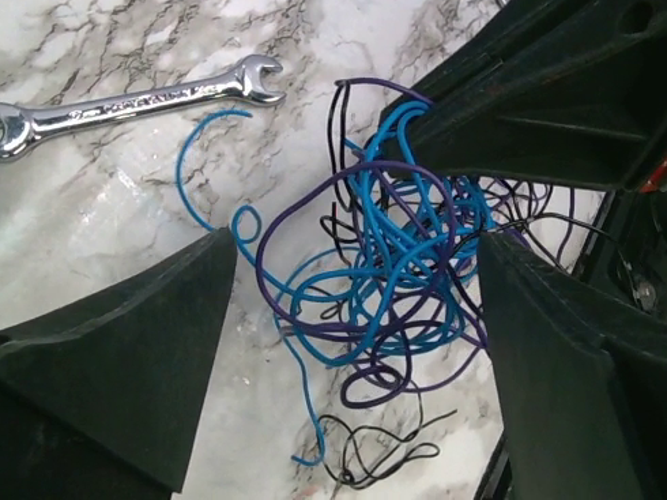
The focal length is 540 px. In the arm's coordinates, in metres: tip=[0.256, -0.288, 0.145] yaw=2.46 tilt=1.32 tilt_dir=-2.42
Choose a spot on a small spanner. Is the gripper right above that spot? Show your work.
Small spanner: at (29, 126)
Going straight down, the gripper lands at: (219, 308)
Gap right in the image ≈ -0.091 m
Gap up in the image ≈ 0.066 m
Image right, in the arm's axes = (cos(yaw), sin(yaw)) = (cos(2.46), sin(2.46)) = (-0.777, 0.630)
Image up, in the arm's axes = (-sin(yaw), cos(yaw)) = (-0.630, -0.777)
Move = gap right × image right + gap up × image up = -0.091 × (-0.777, 0.630) + 0.066 × (-0.630, -0.777) = (0.029, -0.109) m
Goal = tip + move = (0.256, -0.288) + (0.029, -0.109) = (0.285, -0.397) m
Length of the move = √(0.029² + (-0.109)²) = 0.113 m
Lined up (within 0.02 m)? 0.113 ≥ 0.02, so no
